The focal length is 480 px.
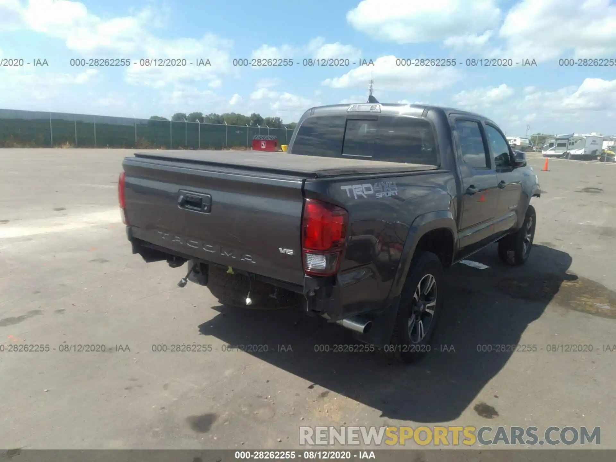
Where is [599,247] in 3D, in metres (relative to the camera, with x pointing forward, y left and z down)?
(8.19, -4.95, 0.29)

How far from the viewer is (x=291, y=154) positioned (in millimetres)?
5227

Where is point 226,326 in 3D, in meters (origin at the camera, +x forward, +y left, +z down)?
(4.50, 0.76, 0.89)

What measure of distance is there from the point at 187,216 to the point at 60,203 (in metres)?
7.77

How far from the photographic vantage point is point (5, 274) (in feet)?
18.2

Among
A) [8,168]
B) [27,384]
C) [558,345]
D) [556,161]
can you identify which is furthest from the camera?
[556,161]

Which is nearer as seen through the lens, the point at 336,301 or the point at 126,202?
the point at 336,301

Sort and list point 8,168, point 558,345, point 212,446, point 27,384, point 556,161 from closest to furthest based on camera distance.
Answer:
point 212,446
point 27,384
point 558,345
point 8,168
point 556,161

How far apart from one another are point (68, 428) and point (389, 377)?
2.24 m

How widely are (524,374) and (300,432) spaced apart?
6.37 ft

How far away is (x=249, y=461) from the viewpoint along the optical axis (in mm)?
2771

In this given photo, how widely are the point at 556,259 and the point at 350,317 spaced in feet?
17.7

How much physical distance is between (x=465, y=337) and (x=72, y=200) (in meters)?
9.06

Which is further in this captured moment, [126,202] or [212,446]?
[126,202]

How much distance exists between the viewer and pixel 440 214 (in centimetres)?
384

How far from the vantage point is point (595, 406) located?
11.2 feet

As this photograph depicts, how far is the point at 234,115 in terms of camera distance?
48.8 meters

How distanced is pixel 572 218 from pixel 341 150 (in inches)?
325

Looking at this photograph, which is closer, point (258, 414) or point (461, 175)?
point (258, 414)

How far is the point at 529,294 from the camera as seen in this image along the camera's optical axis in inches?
224

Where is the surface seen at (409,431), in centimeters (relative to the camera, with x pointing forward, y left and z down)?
(307, -65, 128)

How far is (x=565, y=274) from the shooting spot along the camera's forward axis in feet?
21.5

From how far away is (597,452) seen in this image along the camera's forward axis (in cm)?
294
